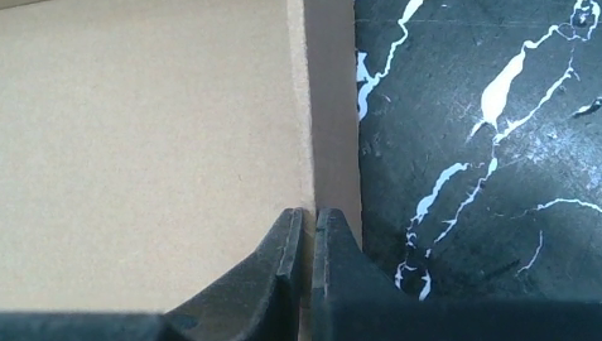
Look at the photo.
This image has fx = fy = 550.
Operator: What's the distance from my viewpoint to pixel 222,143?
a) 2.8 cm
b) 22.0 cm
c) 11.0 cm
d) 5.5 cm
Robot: b
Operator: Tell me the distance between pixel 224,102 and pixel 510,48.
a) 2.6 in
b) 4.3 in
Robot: b
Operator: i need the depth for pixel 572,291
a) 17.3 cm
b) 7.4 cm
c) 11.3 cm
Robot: a
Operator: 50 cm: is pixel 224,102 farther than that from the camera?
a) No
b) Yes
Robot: a
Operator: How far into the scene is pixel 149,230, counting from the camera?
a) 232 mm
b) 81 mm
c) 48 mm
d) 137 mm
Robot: a
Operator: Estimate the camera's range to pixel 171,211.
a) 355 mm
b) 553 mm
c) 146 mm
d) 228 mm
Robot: d
